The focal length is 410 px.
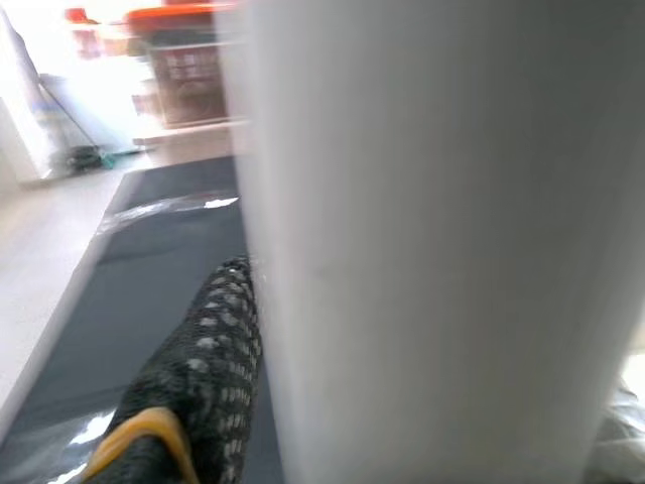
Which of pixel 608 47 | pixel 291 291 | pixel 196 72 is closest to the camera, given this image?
pixel 608 47

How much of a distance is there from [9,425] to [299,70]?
349 millimetres

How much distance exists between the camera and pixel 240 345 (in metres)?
0.067

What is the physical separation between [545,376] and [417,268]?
2.3 centimetres

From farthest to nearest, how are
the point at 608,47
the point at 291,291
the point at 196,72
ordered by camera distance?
the point at 196,72, the point at 291,291, the point at 608,47

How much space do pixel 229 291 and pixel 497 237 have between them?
0.049 meters

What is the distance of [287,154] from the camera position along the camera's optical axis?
0.146ft

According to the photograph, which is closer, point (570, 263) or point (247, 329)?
point (570, 263)

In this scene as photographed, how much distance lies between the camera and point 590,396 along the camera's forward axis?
5.4 cm

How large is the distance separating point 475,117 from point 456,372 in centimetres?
3.5

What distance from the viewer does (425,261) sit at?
50 millimetres

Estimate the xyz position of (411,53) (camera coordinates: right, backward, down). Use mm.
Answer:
(8, -36, -16)

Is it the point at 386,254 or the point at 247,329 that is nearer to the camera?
the point at 386,254

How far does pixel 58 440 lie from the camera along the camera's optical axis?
25.8 centimetres

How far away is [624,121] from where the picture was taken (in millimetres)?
40

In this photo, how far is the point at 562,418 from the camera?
5.4 centimetres

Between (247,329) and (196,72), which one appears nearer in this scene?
(247,329)

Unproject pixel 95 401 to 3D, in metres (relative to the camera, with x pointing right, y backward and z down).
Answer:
(-0.164, -0.284, 0.118)

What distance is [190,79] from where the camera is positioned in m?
1.015

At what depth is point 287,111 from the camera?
42mm

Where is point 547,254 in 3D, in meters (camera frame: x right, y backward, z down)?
(0.025, -0.046, 0.002)
